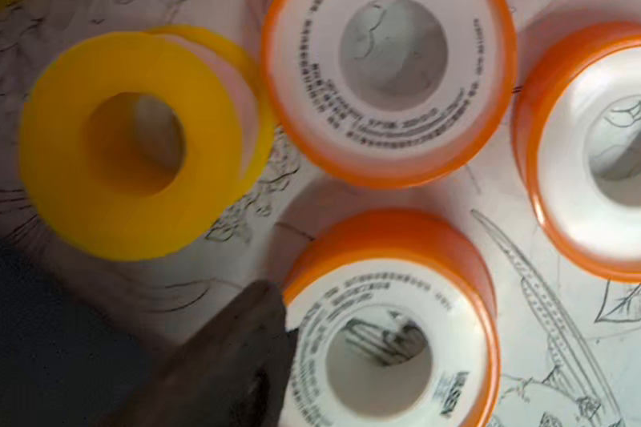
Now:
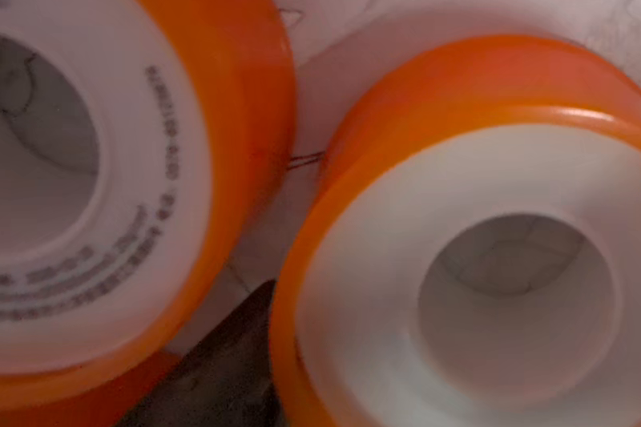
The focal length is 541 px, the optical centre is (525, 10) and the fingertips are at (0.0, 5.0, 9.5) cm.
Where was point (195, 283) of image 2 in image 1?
[483, 130]
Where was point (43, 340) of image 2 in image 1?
[405, 158]
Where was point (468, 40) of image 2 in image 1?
[602, 23]
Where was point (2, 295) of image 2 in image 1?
[389, 133]
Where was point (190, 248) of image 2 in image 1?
[482, 112]
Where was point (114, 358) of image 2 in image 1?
[440, 169]
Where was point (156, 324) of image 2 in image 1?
[462, 152]
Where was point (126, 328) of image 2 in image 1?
[447, 154]
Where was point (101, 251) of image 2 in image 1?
[440, 111]
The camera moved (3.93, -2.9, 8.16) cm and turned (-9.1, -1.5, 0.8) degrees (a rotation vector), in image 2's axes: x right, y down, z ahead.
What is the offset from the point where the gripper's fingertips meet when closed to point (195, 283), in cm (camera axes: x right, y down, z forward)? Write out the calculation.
Match in image 1: (483, 130)
Lens distortion: small
Corrected for the turn = (483, 130) rotated by (9.1, 1.5, -0.8) degrees = (499, 43)
Parallax in x = 499 - 195 = 304 px
Pixels from centre = 499 - 525 = -26 px
Depth = (focal length · move right - pixels from centre · move ahead) / parallax = (541 · 3.93 - (-26) · 8.16) / 304 = (2126.13 - (-212.16)) / 304 = 2338.29 / 304 = 7.7 cm
Right of the camera ≈ -4.7 cm
Down from the camera ≈ 3.7 cm
Offset = (right, down, depth) - fingertips = (-4.7, 3.7, 7.7) - (0.0, 5.0, 9.5) = (-4.7, -1.3, -1.8) cm
Between the fingers? no
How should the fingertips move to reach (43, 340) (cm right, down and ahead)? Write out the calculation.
Match in image 1: (405, 158)
Lens distortion: small
Corrected for the turn = (405, 158) rotated by (9.1, 1.5, -0.8) degrees = (425, 70)
Parallax in x = 425 - 43 = 382 px
Pixels from centre = 425 - 525 = -100 px
Depth = (focal length · move right - pixels from centre · move ahead) / parallax = (541 · 3.93 - (-100) · 8.16) / 382 = (2126.13 - (-816)) / 382 = 2942.13 / 382 = 7.7 cm
Right of the camera ≈ -6.9 cm
Down from the camera ≈ 4.4 cm
Offset = (right, down, depth) - fingertips = (-6.9, 4.4, 7.7) - (0.0, 5.0, 9.5) = (-6.9, -0.6, -1.8) cm
Between the fingers? no
